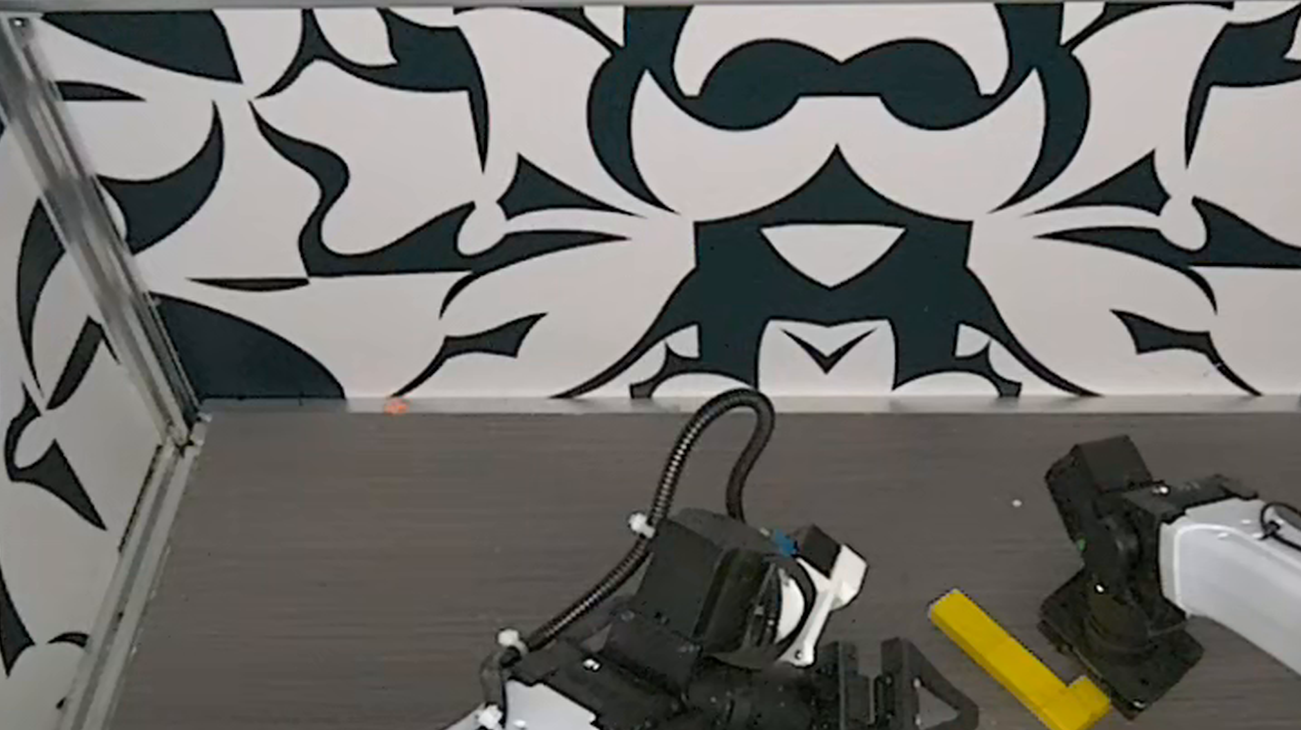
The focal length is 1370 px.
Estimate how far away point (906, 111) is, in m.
1.052
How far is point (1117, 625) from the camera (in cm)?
88.8
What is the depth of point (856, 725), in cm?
74.6
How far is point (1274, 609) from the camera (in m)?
0.690
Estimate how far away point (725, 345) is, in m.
1.230
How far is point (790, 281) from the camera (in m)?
1.165
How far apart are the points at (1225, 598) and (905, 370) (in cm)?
55.9
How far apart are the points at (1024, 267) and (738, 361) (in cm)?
26.5
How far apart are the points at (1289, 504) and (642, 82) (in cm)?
56.8
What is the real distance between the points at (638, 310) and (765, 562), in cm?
54.5
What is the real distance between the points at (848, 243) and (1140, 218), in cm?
24.0
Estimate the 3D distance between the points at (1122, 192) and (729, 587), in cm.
59.4
